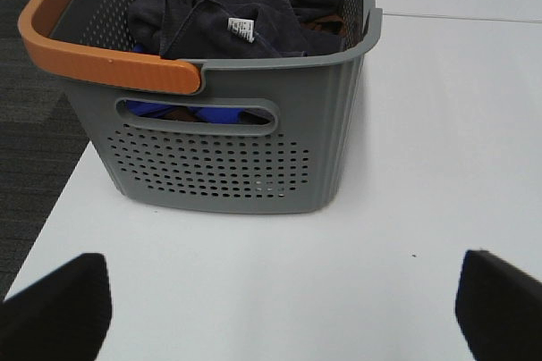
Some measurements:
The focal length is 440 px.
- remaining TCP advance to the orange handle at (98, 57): 19.2 centimetres
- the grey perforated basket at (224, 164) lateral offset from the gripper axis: 4.7 centimetres left
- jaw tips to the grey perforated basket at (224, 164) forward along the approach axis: 24.7 centimetres
